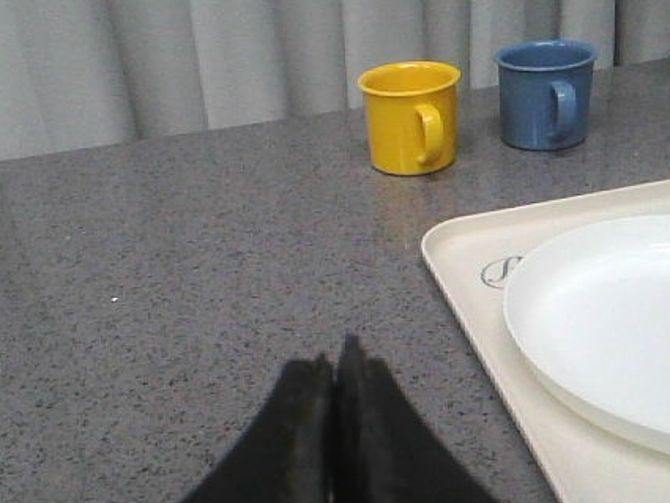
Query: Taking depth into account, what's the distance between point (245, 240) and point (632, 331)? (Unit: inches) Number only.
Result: 10.1
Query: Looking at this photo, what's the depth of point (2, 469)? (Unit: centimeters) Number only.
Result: 35.6
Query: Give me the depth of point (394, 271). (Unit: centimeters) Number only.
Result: 47.0
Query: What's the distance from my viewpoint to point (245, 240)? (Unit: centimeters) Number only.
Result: 52.8
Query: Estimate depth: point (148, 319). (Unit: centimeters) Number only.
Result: 45.3
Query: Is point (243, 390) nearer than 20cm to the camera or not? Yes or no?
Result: No.
